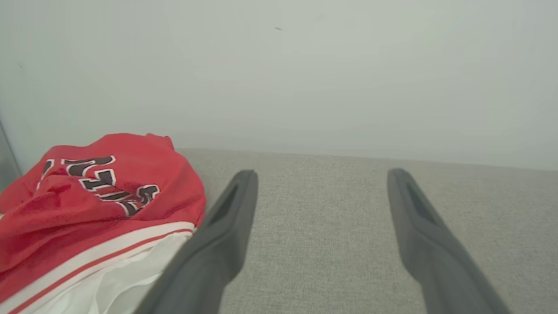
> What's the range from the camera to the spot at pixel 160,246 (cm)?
Approximately 28.2 centimetres.
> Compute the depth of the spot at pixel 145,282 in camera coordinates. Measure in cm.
Approximately 24.9 centimetres.
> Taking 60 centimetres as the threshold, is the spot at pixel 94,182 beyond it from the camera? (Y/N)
N.
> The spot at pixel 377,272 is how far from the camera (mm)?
Approximately 271 millimetres.
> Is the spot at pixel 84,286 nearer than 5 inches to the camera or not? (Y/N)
N.
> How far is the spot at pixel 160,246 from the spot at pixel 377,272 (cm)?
Approximately 17.9 centimetres.
